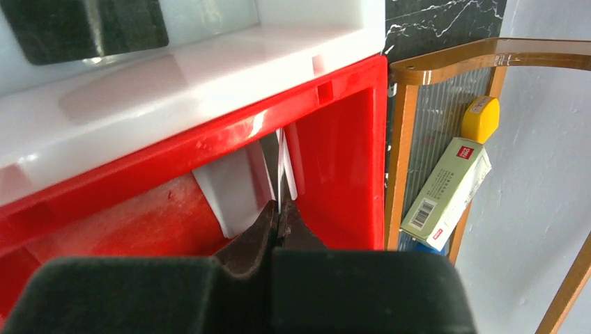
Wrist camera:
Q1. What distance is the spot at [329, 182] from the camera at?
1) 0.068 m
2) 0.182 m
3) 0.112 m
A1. 2

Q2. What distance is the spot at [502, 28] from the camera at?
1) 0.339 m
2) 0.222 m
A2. 1

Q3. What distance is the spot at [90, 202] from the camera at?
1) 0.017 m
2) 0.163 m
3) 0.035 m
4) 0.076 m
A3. 4

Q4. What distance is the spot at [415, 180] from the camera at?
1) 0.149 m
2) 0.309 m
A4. 2

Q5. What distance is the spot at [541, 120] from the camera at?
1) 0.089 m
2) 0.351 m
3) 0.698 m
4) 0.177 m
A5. 2

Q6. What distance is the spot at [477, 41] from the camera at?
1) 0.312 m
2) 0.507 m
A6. 1

